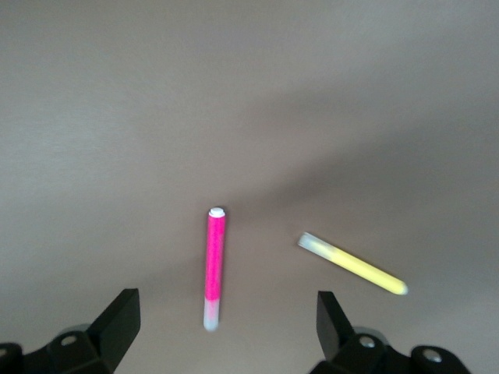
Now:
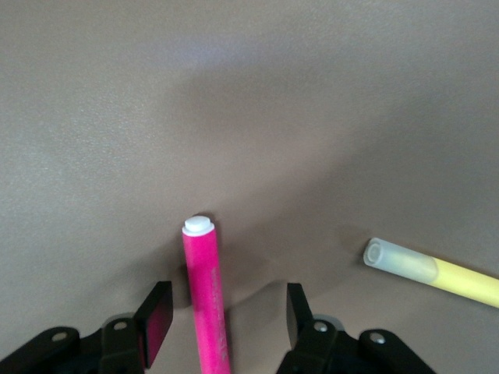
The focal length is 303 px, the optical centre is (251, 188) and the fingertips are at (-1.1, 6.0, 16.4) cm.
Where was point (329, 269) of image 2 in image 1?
[279, 245]
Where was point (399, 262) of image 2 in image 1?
[315, 247]
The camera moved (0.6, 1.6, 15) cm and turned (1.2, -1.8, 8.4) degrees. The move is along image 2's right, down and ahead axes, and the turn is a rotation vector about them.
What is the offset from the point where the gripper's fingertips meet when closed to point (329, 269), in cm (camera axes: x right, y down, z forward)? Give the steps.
In image 1: (279, 245)
Lens distortion: small
Without the rotation = (279, 245) rotated by (-1.2, 1.8, -8.4) degrees = (297, 246)
Parallax in x = 297 - 329 = -32 px
Pixels from centre = 297 - 251 = 46 px
Depth = (focal length × move right - pixels from centre × move ahead) / parallax = (303 × 0.6 - 46 × 15) / (-32) = (181.8 - 690) / (-32) = -508.2 / (-32) = 15.9 cm
Right of the camera = (x - centre x) × depth / focal length = (329 - 251) × 15.9 / 303 = 4.1 cm
Down from the camera = (y - centre y) × depth / focal length = (269 - 188) × 15.9 / 303 = 4.3 cm
Offset = (right, down, depth) - fingertips = (4.1, 4.3, 15.9) - (-1.1, 6.0, 16.4) = (5.2, -1.7, -0.5) cm
Between the fingers? no
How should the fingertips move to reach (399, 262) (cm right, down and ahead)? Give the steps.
In image 1: (315, 247)
Lens distortion: small
Without the rotation = (315, 247) rotated by (-1.2, 1.8, -8.4) degrees = (334, 243)
Parallax in x = 334 - 399 = -65 px
Pixels from centre = 334 - 251 = 83 px
Depth = (focal length × move right - pixels from centre × move ahead) / parallax = (303 × 0.6 - 83 × 15) / (-65) = (181.8 - 1245) / (-65) = -1063.2 / (-65) = 16.4 cm
Right of the camera ≈ 8.1 cm
Down from the camera ≈ 4.1 cm
Offset = (right, down, depth) - fingertips = (8.1, 4.1, 16.4) - (-1.1, 6.0, 16.4) = (9.2, -1.9, 0.0) cm
Between the fingers? no
